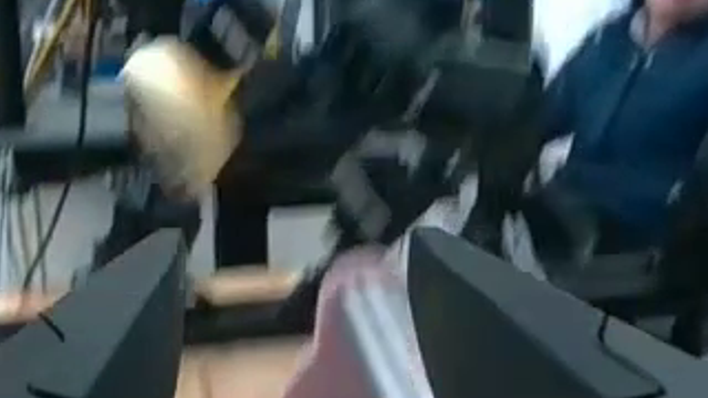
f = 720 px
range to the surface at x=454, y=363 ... 95 mm
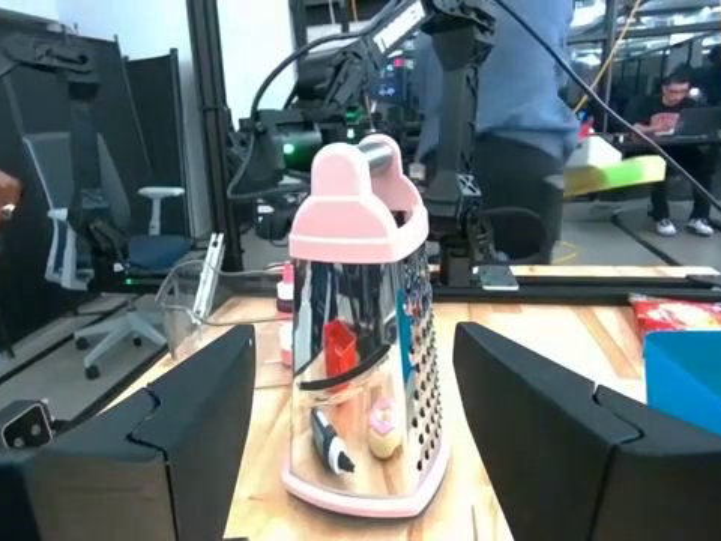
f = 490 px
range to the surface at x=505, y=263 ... 805 mm
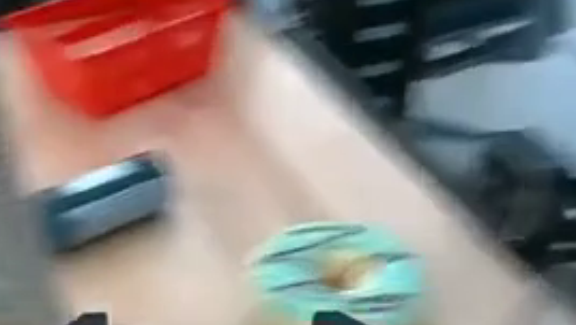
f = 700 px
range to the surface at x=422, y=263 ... 375 mm
